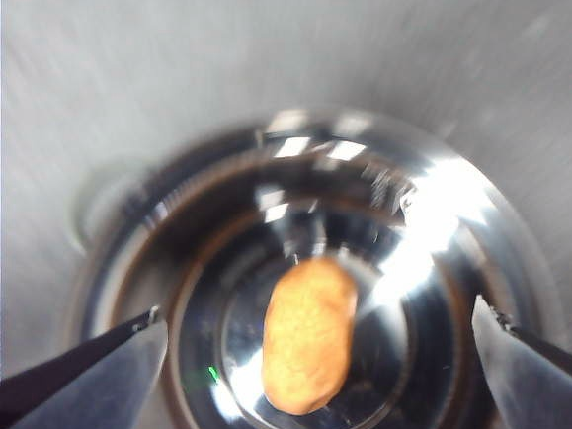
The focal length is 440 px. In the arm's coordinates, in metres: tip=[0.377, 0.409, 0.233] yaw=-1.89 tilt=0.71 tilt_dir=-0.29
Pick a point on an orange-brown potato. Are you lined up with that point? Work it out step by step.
Orange-brown potato: at (307, 334)
Going straight down, the gripper lands at: (325, 351)
Gap right in the image ≈ -0.010 m
Gap up in the image ≈ 0.008 m
Image right, in the arm's axes = (cos(yaw), sin(yaw)) = (cos(-1.89), sin(-1.89)) = (-0.314, -0.949)
Image up, in the arm's axes = (-sin(yaw), cos(yaw)) = (0.949, -0.314)
Move = gap right · image right + gap up · image up = -0.010 · (-0.314, -0.949) + 0.008 · (0.949, -0.314) = (0.011, 0.007) m
Goal = tip + move = (0.377, 0.409) + (0.011, 0.007) = (0.388, 0.416) m
Length of the move = √(0.011² + 0.007²) = 0.013 m
Lined up (within 0.02 m)? 0.013 < 0.02, so yes
